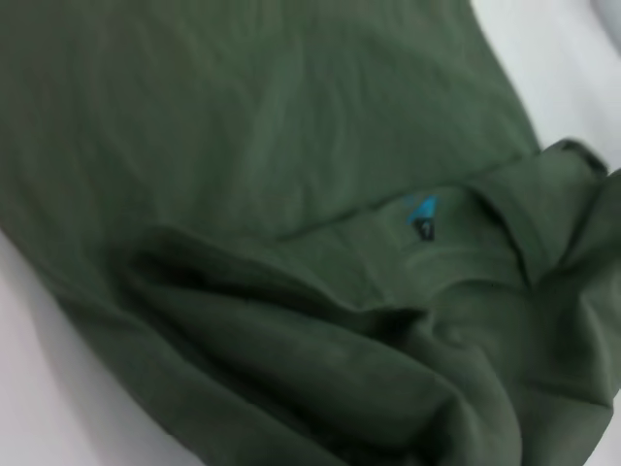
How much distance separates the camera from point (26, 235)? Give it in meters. ~0.219 meters
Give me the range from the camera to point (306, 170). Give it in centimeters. ~33.4 centimeters
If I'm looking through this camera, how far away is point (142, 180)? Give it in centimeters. ~26.2 centimeters
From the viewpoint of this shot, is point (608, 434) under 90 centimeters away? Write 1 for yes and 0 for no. 1
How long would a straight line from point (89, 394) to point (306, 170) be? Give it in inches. ~6.8 inches
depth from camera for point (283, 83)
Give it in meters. ~0.356 meters
